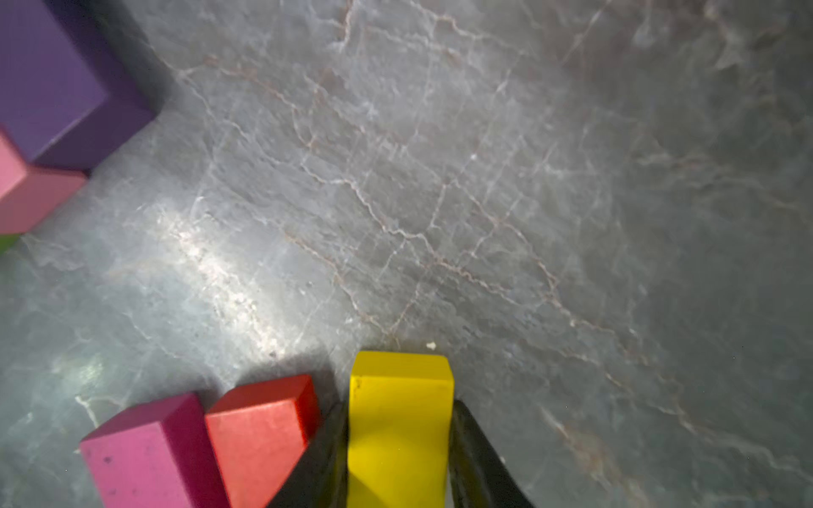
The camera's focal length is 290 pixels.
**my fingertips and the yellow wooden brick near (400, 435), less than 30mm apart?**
Yes

